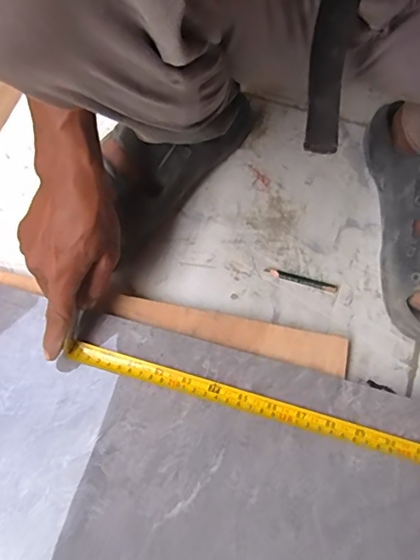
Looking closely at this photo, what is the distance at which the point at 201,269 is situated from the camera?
509 millimetres

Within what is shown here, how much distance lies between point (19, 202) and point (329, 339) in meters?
0.353

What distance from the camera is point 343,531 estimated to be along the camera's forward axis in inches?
15.28

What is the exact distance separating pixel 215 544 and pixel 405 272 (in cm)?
28.9

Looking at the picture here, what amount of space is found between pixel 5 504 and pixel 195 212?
1.077 ft

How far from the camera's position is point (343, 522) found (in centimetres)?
39.1

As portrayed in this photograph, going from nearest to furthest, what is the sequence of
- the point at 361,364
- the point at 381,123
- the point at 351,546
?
the point at 351,546
the point at 361,364
the point at 381,123

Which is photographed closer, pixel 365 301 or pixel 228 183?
pixel 365 301

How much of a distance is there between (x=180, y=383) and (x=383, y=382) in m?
0.188

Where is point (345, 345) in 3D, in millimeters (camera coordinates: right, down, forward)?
(124, 61, 460)

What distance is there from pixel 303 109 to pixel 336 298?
242mm

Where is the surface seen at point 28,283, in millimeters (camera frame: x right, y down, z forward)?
(-175, 4, 474)

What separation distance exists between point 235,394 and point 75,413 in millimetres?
140

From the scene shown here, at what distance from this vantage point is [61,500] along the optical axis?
0.392 m

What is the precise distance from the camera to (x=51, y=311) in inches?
15.78

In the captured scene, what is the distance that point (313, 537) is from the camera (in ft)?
1.265

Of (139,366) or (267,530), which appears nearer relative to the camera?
(267,530)

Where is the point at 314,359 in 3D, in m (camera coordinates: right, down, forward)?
(0.094, 0.072, 0.450)

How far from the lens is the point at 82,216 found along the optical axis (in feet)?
1.250

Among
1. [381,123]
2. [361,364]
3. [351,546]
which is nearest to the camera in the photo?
[351,546]

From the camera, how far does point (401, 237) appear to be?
47.8 centimetres

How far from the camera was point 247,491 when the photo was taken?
1.308 feet
